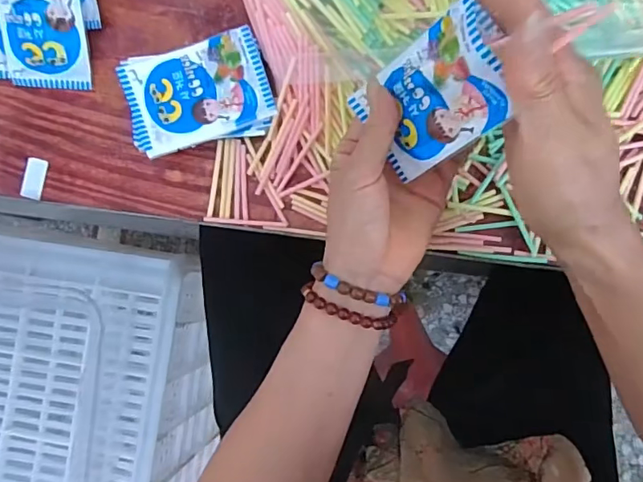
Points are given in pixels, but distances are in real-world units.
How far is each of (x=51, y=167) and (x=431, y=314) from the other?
2.429ft

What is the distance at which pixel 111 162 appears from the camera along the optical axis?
16.14 inches

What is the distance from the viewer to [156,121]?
0.389 meters

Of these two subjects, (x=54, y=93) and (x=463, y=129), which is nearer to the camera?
(x=463, y=129)

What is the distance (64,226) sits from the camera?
3.530 ft

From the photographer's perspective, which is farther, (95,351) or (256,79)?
(95,351)

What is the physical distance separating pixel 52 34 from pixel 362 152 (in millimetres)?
272

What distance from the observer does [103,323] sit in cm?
60.8

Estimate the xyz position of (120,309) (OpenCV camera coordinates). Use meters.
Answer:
(-0.243, 0.083, 0.618)

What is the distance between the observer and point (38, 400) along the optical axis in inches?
25.58

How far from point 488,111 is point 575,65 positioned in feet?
0.150

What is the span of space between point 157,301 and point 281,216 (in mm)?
308

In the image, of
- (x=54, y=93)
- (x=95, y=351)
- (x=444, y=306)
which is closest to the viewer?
(x=54, y=93)

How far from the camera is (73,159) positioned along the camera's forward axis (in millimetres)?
414

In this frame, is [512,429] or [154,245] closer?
[512,429]

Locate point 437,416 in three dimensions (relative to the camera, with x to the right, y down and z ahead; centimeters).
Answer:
(10.5, 15.9, 45.2)

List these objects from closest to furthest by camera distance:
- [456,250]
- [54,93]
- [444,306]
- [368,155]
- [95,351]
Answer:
[368,155] < [456,250] < [54,93] < [95,351] < [444,306]

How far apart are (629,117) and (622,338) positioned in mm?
180

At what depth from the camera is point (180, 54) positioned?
1.277ft

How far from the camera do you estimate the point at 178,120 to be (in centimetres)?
39.0

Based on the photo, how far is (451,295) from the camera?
97.6cm

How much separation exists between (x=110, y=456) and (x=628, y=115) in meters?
0.631

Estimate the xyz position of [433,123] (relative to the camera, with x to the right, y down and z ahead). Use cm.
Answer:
(6.4, -6.7, 28.8)
